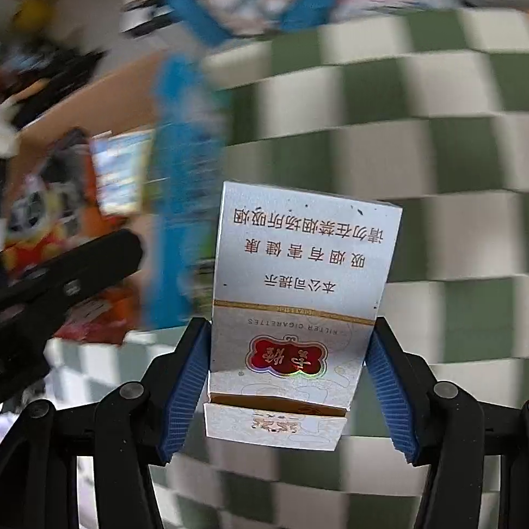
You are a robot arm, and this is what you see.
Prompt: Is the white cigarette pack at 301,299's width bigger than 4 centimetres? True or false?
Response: true

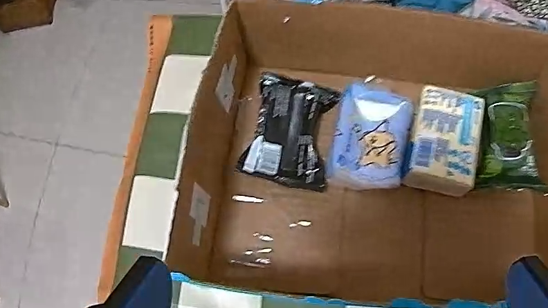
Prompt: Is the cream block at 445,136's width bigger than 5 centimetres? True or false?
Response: true

